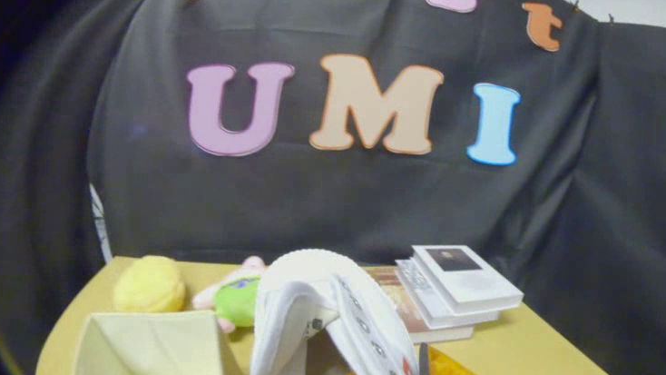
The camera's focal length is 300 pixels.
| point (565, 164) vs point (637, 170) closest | Point (637, 170). |
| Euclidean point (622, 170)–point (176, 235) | 61.3 inches. |
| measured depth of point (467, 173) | 36.1 inches. |
